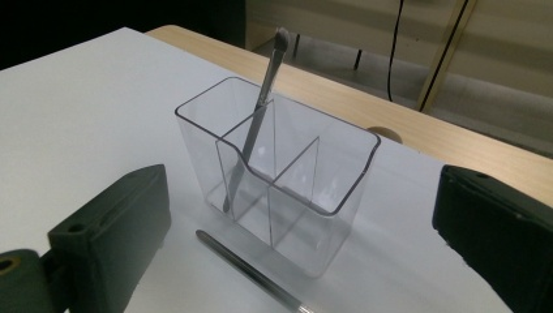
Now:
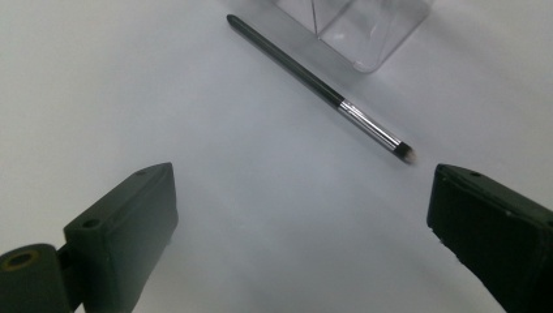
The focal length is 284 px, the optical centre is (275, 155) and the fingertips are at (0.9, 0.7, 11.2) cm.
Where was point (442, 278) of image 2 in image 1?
out of view
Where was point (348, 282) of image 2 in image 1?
out of view
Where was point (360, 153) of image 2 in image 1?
out of view
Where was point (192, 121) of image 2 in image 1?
out of view
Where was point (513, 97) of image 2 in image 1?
[426, 292]
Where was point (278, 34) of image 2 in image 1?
[239, 246]
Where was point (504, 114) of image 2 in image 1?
[425, 308]
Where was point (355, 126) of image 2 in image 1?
out of view
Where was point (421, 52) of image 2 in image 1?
[352, 259]
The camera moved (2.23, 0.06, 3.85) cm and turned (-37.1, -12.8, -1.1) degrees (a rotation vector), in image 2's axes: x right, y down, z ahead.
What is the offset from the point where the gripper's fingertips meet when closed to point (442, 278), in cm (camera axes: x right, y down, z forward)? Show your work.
In image 1: out of view, so can't triangulate
Estimated depth ≈ 15.0 cm
Right of the camera = (x − centre x) × depth / focal length = (442 − 275) × 15.0 / 284 = 8.8 cm
Down from the camera = (y − centre y) × depth / focal length = (278 − 155) × 15.0 / 284 = 6.5 cm
From the fingertips = (right, down, depth) − fingertips = (8.8, 6.5, 15.0) − (0.9, 0.7, 11.2) = (7.9, 5.8, 3.8) cm
Between the fingers? no
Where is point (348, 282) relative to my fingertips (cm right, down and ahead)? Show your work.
In image 1: out of view, so can't triangulate
Estimated depth ≈ 15.9 cm
Right of the camera = (x − centre x) × depth / focal length = (348 − 275) × 15.9 / 284 = 4.1 cm
Down from the camera = (y − centre y) × depth / focal length = (282 − 155) × 15.9 / 284 = 7.1 cm
From the fingertips = (right, down, depth) − fingertips = (4.1, 7.1, 15.9) − (0.9, 0.7, 11.2) = (3.2, 6.4, 4.7) cm
Between the fingers? no
